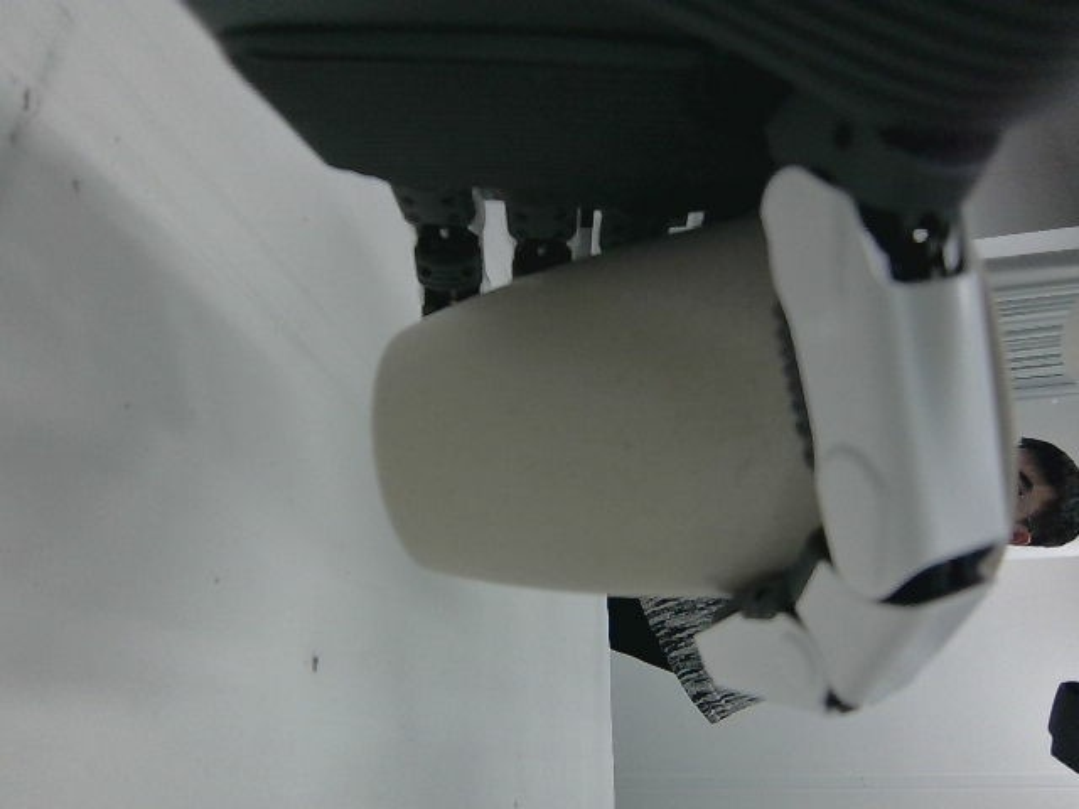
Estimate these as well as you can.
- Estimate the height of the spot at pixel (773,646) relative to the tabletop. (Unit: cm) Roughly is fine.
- 18 centimeters
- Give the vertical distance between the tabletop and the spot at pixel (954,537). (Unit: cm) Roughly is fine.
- 20 centimeters
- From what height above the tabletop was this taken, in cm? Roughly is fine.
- 18 centimeters
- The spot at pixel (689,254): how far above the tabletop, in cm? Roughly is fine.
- 18 centimeters
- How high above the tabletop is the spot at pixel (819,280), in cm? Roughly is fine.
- 19 centimeters
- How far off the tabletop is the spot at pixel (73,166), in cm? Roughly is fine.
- 0 centimeters
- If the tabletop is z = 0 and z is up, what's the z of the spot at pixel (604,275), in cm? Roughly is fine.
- 16 centimeters
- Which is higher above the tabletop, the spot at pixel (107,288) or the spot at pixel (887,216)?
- the spot at pixel (887,216)
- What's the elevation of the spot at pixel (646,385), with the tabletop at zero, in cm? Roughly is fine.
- 17 centimeters
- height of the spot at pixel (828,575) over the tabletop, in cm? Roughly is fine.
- 19 centimeters
